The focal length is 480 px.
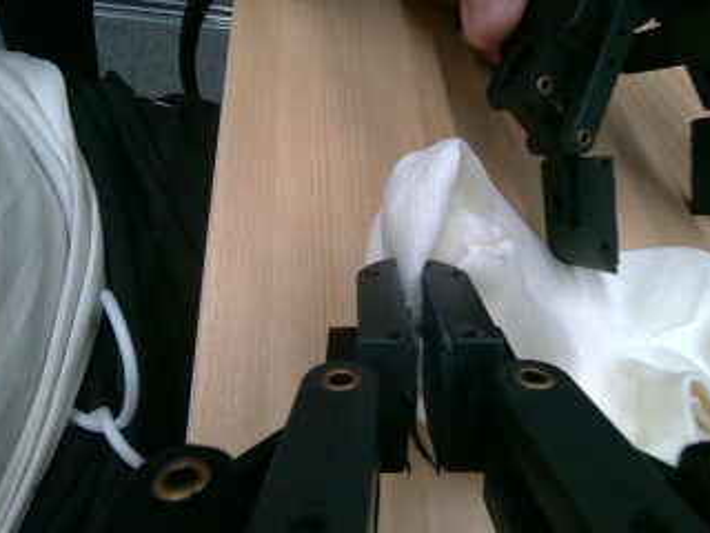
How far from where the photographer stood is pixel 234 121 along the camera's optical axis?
0.633ft

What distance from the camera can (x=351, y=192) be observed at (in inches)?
7.21

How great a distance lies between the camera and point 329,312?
0.517 ft

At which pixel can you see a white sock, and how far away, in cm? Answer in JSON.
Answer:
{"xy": [566, 320], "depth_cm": 15.8}

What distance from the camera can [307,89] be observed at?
0.207 meters

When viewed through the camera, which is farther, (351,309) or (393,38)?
(393,38)

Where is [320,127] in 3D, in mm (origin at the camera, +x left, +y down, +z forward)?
(14, -57, 197)

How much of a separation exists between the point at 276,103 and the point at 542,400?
17.3 cm

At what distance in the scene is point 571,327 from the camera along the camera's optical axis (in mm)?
156

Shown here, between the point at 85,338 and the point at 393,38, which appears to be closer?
the point at 85,338

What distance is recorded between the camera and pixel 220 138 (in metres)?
0.187

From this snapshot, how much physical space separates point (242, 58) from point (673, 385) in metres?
0.201

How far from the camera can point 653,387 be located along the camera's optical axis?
0.432ft

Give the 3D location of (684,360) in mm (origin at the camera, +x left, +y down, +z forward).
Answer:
(-101, 29, 144)

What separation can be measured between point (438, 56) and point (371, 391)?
0.681 ft

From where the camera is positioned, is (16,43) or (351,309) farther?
(16,43)

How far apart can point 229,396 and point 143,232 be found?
117 millimetres

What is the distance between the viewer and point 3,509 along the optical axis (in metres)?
0.173
